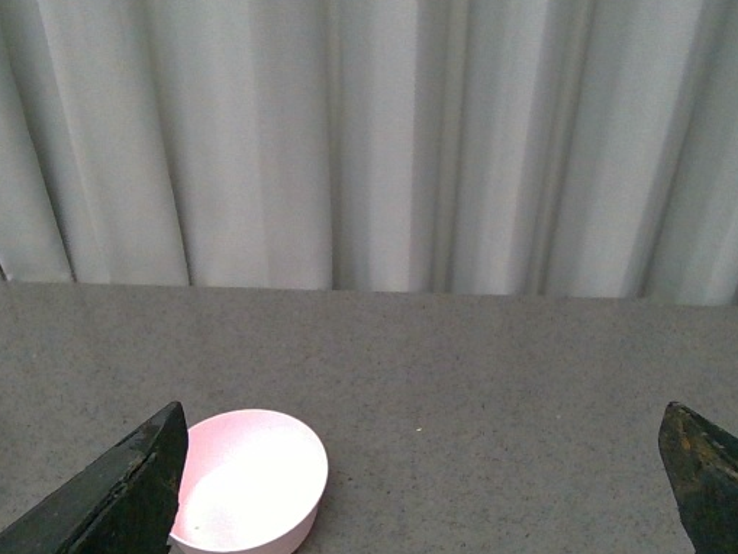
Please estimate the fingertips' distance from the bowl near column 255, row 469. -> approx. 39.6 cm
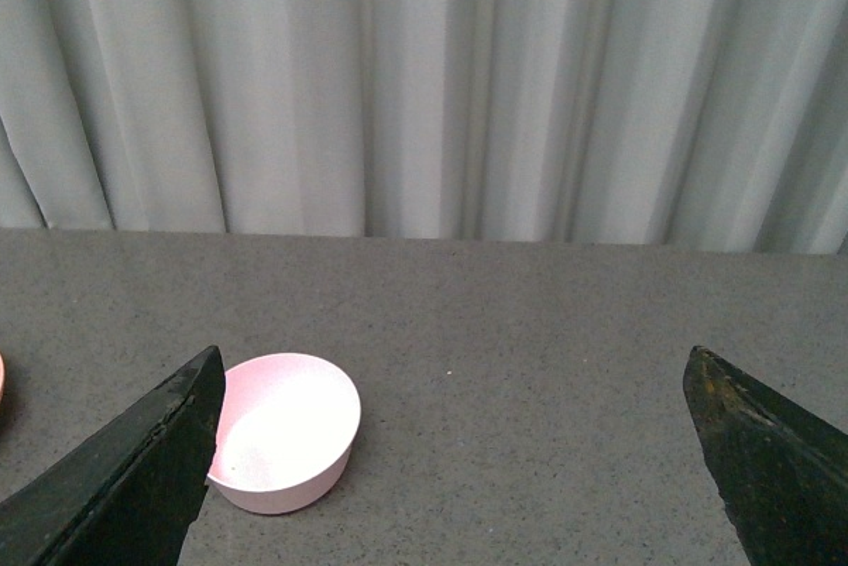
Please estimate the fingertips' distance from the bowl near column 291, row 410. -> approx. 39.7 cm
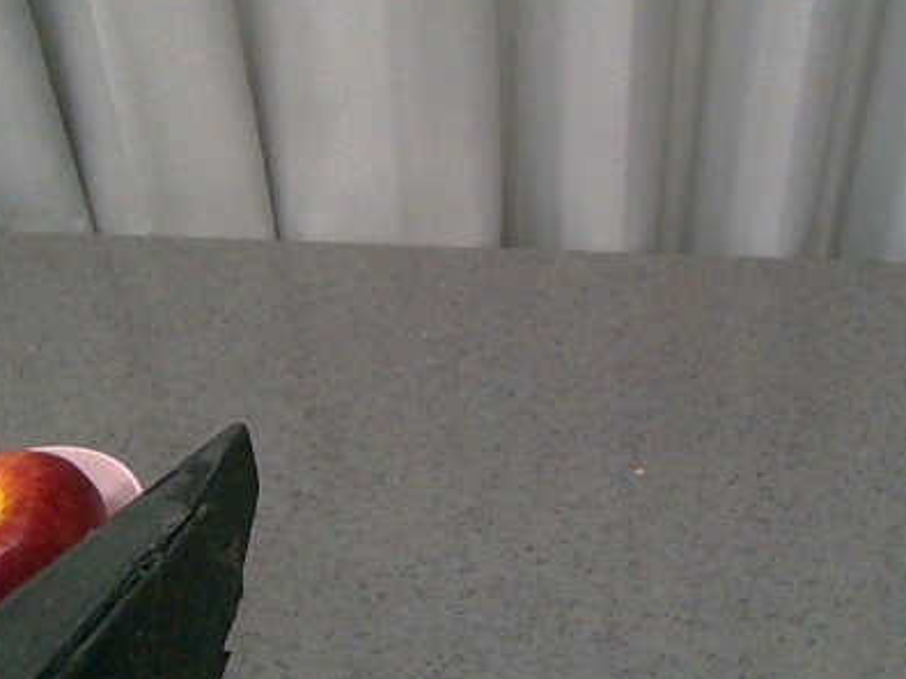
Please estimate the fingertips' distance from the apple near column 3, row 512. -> approx. 35.2 cm
